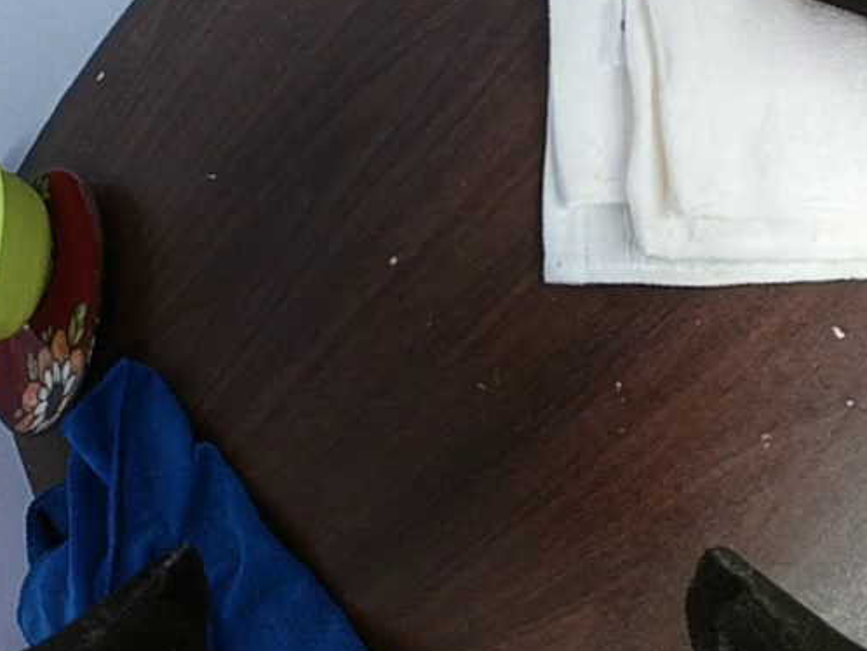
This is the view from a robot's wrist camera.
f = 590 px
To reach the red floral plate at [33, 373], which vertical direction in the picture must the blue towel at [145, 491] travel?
Up.
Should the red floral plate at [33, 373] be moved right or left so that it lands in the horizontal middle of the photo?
Right.
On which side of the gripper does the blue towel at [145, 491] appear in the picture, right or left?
Left.
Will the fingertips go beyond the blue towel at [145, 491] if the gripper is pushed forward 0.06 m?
No.
